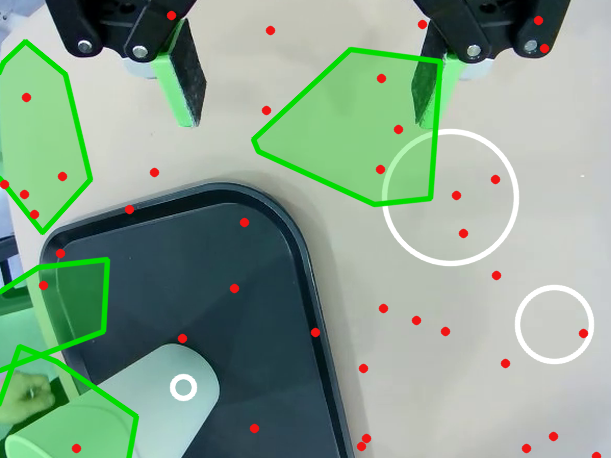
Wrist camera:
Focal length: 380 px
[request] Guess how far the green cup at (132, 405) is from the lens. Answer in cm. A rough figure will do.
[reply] Looks like 19 centimetres.
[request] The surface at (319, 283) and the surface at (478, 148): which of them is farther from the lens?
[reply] the surface at (319, 283)
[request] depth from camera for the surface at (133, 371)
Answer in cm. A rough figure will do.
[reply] Maybe 23 centimetres.
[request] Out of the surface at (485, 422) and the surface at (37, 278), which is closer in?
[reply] The surface at (485, 422) is closer.
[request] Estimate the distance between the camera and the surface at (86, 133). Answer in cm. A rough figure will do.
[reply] Depth: 28 centimetres.
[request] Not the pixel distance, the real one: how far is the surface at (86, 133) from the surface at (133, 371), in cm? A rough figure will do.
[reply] approx 20 centimetres
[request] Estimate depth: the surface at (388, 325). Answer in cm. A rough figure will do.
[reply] I'd say 25 centimetres.
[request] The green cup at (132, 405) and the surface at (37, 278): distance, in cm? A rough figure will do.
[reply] Straight line: 22 centimetres.
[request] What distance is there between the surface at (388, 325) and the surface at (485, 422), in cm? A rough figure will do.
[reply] Somewhere around 12 centimetres.
